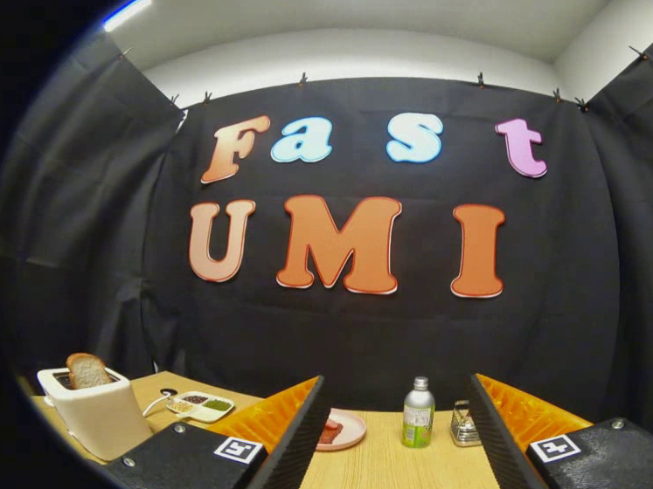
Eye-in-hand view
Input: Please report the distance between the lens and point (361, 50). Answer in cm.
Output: 123.5 cm
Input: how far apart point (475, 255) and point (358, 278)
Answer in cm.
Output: 36.2 cm
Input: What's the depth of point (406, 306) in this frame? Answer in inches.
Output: 30.9 in
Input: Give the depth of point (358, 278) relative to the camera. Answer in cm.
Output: 83.8 cm
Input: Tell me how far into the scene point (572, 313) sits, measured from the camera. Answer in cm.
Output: 60.8 cm
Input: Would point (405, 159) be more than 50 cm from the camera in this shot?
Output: yes
